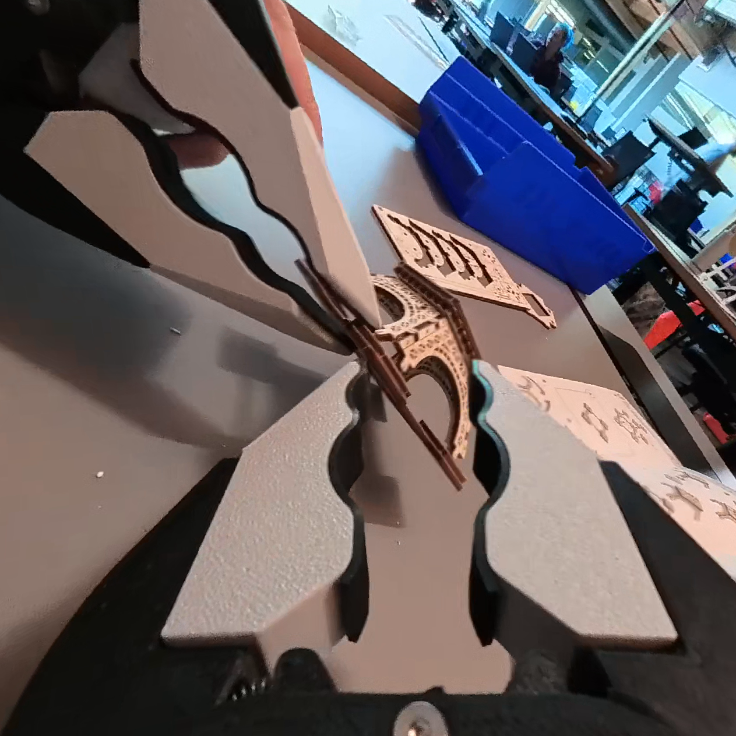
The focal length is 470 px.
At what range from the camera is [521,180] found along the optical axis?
493 mm

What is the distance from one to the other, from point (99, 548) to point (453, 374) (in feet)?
0.395

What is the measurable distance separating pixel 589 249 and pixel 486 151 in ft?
0.719

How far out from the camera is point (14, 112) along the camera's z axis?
0.142 metres

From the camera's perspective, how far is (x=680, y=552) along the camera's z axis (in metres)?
0.067

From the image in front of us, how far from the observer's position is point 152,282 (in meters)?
0.218

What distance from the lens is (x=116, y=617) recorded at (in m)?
0.066

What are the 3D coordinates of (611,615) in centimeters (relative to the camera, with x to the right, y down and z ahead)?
(3.4, 3.4, 5.9)

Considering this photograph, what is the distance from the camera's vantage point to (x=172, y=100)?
138mm

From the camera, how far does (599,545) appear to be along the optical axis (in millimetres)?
69

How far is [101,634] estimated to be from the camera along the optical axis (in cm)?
6.4

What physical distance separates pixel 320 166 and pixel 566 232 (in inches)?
19.53

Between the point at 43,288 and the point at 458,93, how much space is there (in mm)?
596

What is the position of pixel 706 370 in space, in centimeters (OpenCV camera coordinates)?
(167.2, 1.3, 214.0)

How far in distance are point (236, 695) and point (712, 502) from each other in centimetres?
35.9

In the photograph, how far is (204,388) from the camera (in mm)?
195

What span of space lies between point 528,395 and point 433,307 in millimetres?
208

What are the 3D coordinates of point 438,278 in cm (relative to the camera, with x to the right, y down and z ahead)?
(6.0, -7.1, 38.5)
